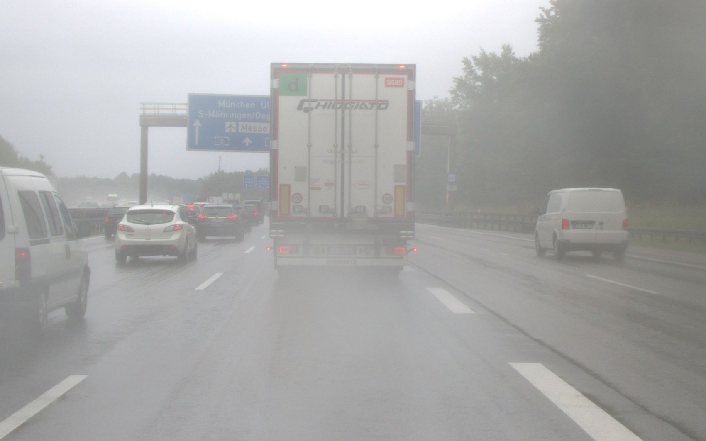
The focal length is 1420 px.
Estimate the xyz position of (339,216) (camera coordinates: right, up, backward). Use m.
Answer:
(-0.24, 0.07, -25.15)

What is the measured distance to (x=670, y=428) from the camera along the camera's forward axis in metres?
9.52

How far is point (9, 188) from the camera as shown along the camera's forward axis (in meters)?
14.5

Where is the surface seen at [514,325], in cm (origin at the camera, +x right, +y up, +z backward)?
(284, -185, -2513)

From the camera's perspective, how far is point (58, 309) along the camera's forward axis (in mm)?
14497

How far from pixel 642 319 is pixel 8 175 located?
2505cm

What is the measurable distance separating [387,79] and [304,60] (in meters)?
1.50

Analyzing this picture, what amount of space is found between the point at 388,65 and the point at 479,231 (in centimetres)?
333

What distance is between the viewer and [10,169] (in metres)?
14.5

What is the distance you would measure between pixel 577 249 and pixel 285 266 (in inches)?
554

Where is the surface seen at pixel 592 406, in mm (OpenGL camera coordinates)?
(1804, -1390, -10718)

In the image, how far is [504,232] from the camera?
25.1m

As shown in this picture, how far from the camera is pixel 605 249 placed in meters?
37.1

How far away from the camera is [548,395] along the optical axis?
11.4m

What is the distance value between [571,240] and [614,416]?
27.2 meters

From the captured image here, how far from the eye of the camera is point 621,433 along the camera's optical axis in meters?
9.40

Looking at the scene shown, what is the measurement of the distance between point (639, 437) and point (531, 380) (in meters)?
2.64

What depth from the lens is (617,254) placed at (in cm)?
3697
